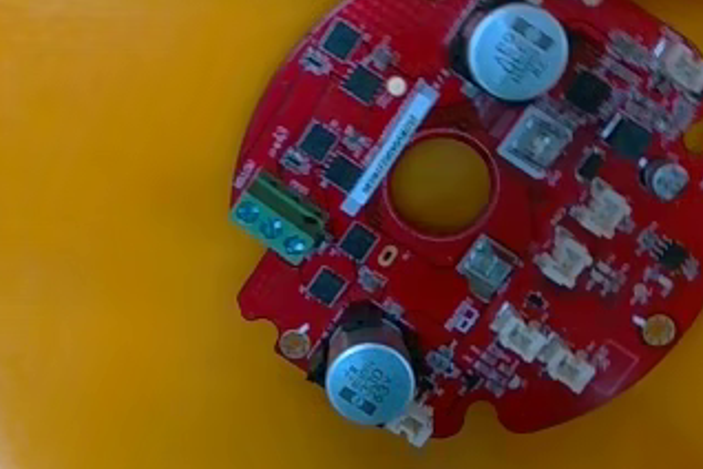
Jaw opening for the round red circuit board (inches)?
3.6 in

